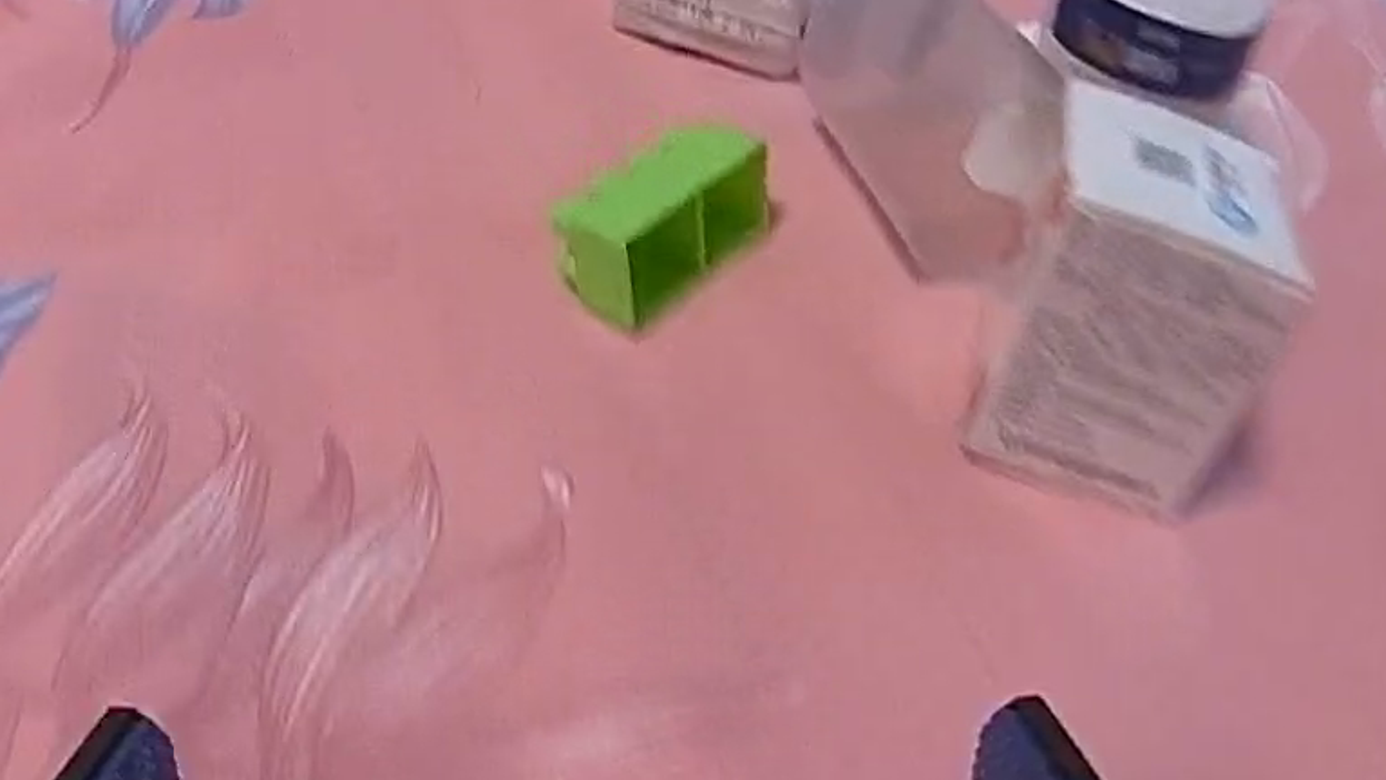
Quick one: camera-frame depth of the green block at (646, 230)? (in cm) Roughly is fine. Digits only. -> 20
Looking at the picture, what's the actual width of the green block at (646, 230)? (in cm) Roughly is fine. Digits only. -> 3
